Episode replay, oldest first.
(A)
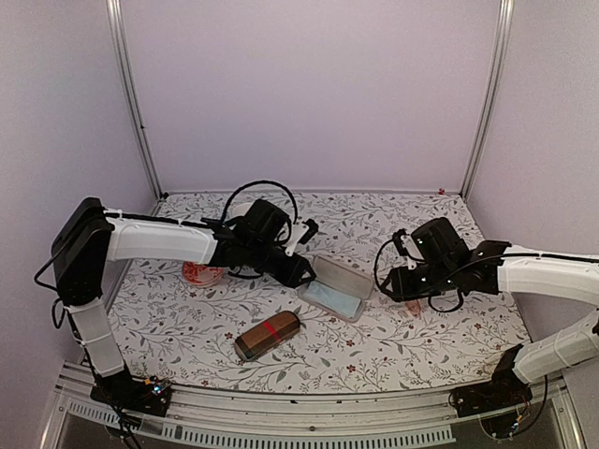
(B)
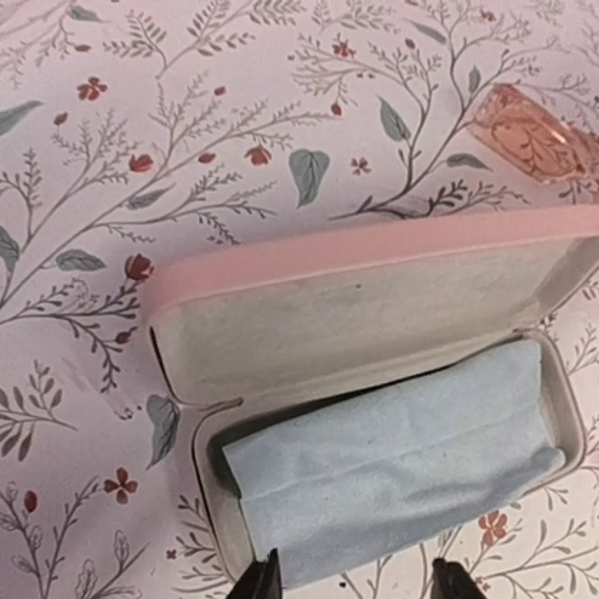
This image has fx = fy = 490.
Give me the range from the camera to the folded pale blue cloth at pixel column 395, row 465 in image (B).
7 inches.
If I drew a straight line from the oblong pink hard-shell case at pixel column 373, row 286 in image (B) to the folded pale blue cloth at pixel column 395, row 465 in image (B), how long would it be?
3 inches.
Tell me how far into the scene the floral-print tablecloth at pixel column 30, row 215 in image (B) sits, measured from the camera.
7 inches.
